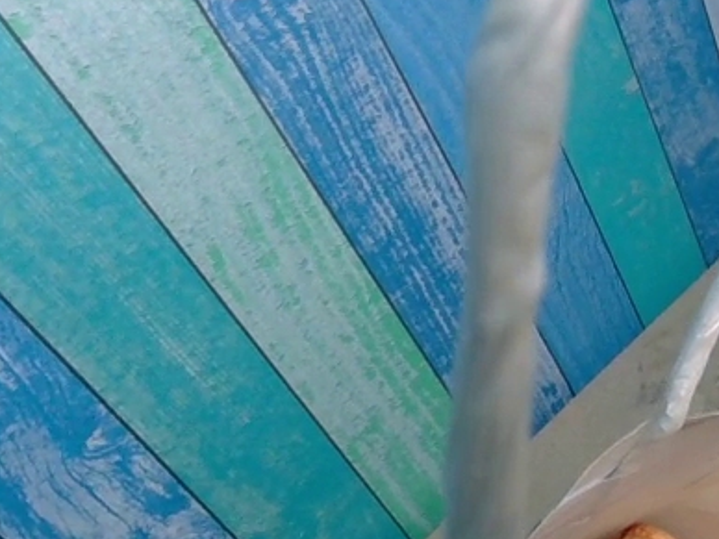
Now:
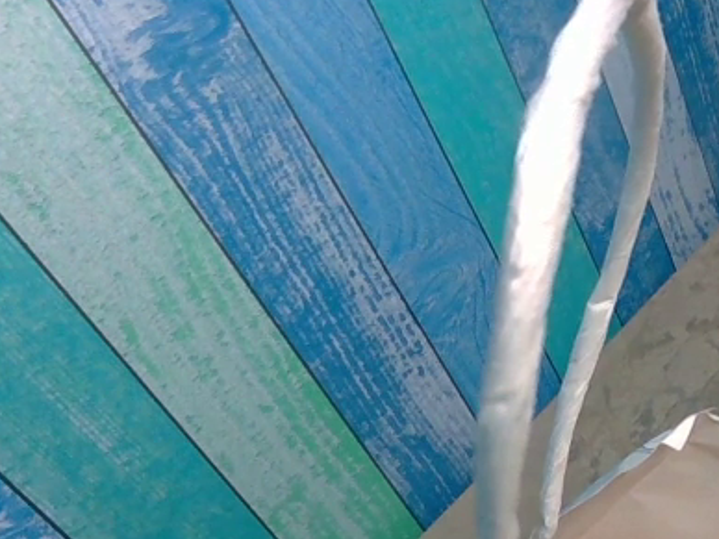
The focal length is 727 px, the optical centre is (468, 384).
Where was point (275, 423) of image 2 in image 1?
[354, 354]
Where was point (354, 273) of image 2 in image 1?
[437, 203]
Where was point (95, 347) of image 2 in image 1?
[184, 271]
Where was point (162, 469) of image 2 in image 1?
[246, 395]
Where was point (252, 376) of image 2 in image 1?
[334, 306]
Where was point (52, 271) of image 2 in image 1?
[144, 194]
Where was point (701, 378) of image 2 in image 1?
out of view
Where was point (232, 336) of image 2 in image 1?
[315, 264]
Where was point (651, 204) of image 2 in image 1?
out of view
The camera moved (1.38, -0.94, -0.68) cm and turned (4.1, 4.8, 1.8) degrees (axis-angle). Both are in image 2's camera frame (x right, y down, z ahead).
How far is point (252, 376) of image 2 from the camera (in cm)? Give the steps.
Match in image 1: (334, 306)
Lens distortion: small
With the camera's turn undone = (334, 306) rotated by (-4.1, -4.8, -1.8) degrees = (269, 363)
Disparity in x = 269 - 252 = 17 px
Pixels from centre = 269 - 468 = -199 px
Depth = (focal length * move right - pixels from centre * move ahead) / disparity = (727 * 1.38 - (-199) * (-0.68)) / 17 = (1003.26 - 135.32) / 17 = 867.94 / 17 = 51.1 cm
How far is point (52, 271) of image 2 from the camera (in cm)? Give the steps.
Match in image 1: (144, 194)
Lens distortion: small
With the camera's turn undone = (144, 194) rotated by (-4.1, -4.8, -1.8) degrees = (69, 253)
Disparity in y = 253 - 271 = -18 px
Pixels from centre = 253 - 384 = -131 px
Depth = (focal length * move down - pixels from centre * move ahead) / disparity = (727 * (-0.94) - (-131) * (-0.68)) / (-18) = (-683.38 - 89.08) / (-18) = -772.46 / (-18) = 42.9 cm
